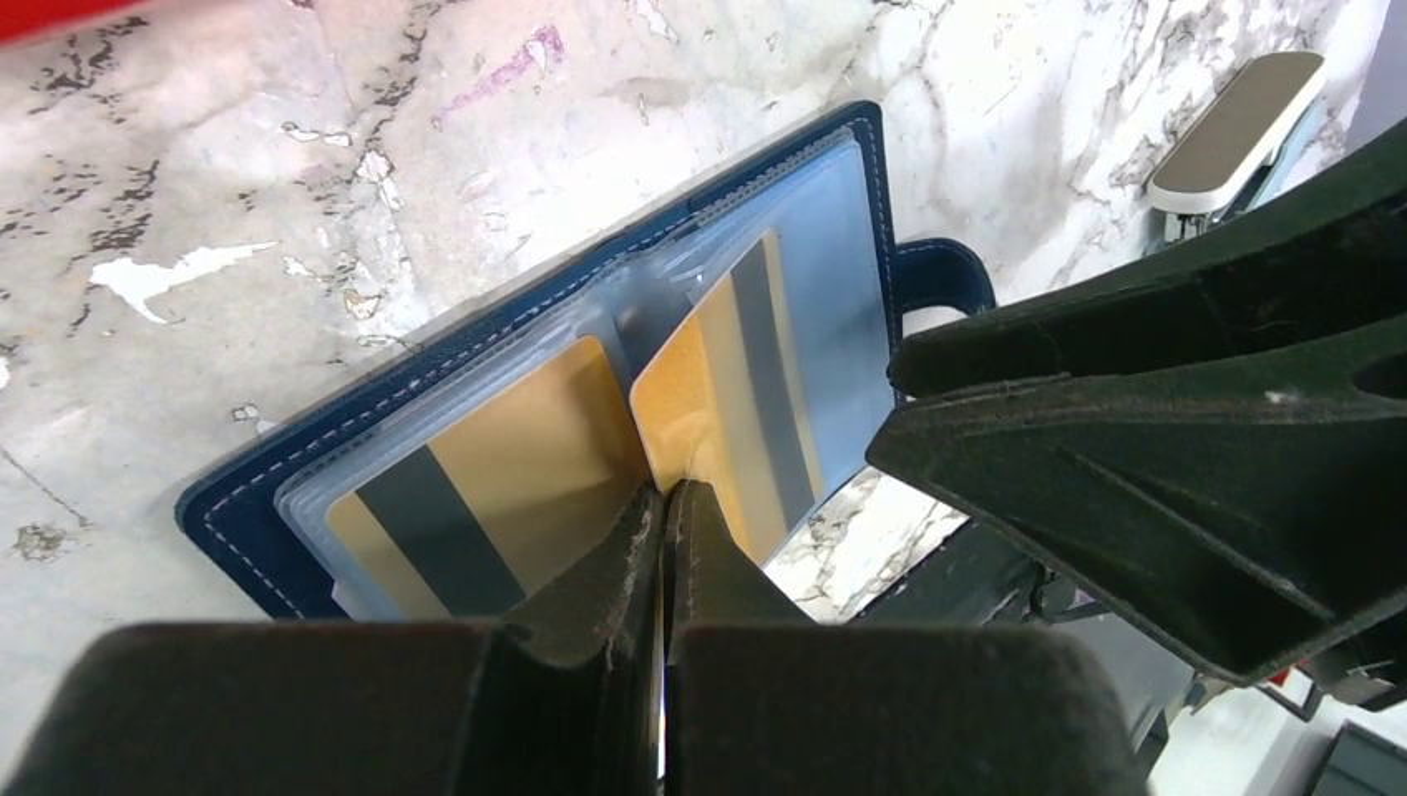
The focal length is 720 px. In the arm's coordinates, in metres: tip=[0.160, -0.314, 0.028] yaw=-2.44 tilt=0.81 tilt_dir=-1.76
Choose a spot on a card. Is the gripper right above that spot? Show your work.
Card: at (715, 393)
Where the gripper would land: (626, 466)
Offset right in the picture ≈ 0.014 m
Offset up in the picture ≈ 0.018 m
Picture right, in the arm's axes = (cos(yaw), sin(yaw)) = (cos(-2.44), sin(-2.44)) = (-0.764, -0.645)
Picture up, in the arm's axes = (-sin(yaw), cos(yaw)) = (0.645, -0.764)
Move = offset right × picture right + offset up × picture up = 0.014 × (-0.764, -0.645) + 0.018 × (0.645, -0.764) = (0.001, -0.023) m
Target = tip + move = (0.160, -0.314) + (0.001, -0.023) = (0.161, -0.337) m
Distance to move = √(0.001² + (-0.023)²) = 0.023 m
Lined up (within 0.02 m)? 0.023 ≥ 0.02, so no
